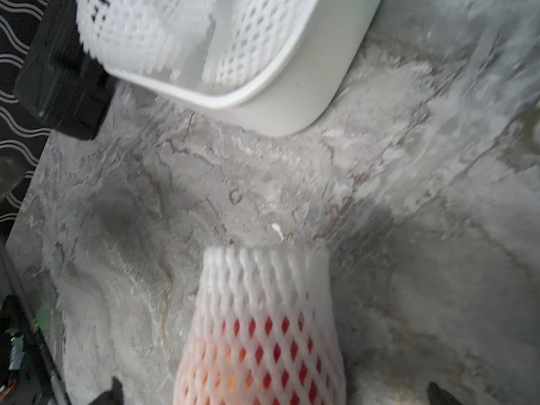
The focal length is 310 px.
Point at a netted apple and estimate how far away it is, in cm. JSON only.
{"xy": [260, 379], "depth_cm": 12.4}
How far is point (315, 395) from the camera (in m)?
0.13
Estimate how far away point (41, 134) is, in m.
0.56
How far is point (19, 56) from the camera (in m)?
0.51
